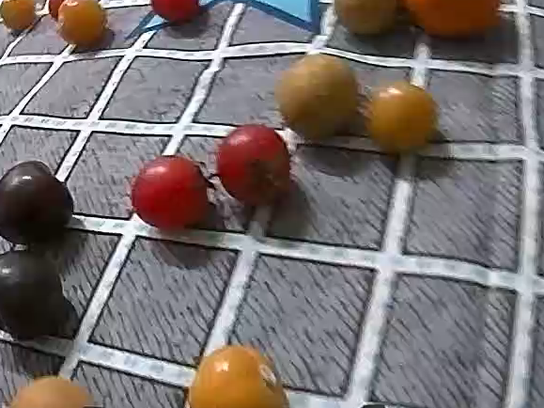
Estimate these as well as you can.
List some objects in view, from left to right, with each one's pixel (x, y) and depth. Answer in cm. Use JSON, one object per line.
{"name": "red cherry tomato", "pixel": [171, 193], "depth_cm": 16.3}
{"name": "red cherry tomato", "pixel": [253, 162], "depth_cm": 15.7}
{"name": "brown round fruit", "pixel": [318, 95], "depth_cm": 16.6}
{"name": "brown round fruit", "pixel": [401, 117], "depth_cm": 16.1}

